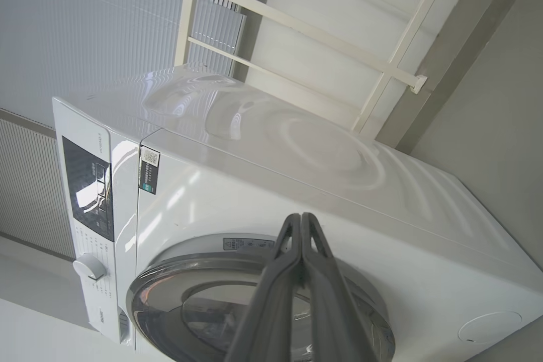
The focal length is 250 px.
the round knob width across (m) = 0.05
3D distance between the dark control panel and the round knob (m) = 0.18
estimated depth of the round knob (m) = 0.42
